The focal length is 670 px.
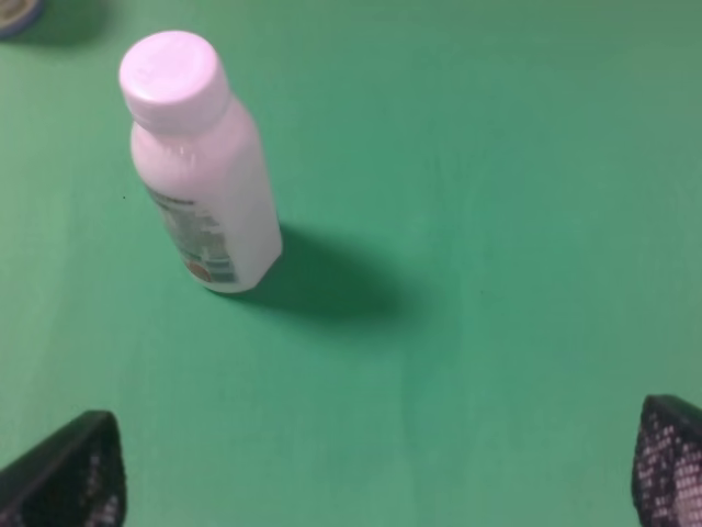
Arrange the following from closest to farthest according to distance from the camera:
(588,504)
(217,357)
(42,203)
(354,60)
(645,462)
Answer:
(645,462) < (588,504) < (217,357) < (42,203) < (354,60)

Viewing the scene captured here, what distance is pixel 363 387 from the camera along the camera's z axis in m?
0.355

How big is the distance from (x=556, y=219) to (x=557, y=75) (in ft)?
0.389

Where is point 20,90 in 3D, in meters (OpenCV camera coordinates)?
(-0.228, -0.120, 0.463)

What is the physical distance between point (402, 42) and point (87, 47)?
225mm

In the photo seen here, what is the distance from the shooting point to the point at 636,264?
0.387 m

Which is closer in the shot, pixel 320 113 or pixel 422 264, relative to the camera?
pixel 422 264

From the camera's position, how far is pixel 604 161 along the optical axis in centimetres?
42.3

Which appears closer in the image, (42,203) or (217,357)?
(217,357)

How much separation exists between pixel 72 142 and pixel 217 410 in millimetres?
211

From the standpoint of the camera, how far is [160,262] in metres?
0.394

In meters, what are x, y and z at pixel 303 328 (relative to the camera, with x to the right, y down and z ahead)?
(-0.027, 0.036, 0.371)

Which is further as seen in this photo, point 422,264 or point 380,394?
point 422,264

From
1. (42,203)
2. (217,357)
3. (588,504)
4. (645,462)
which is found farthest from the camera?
(42,203)

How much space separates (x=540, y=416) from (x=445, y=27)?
287 mm

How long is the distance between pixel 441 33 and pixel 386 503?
1.068ft

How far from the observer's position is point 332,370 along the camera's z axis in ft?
1.179

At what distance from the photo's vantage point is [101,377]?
1.185ft

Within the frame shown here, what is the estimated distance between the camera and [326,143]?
1.426ft

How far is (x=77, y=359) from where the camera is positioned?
366 millimetres

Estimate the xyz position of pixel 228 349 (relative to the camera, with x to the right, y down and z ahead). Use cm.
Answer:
(-6.8, 4.6, 36.7)

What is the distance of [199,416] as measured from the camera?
35.0 centimetres

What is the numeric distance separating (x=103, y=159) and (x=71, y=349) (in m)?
0.130
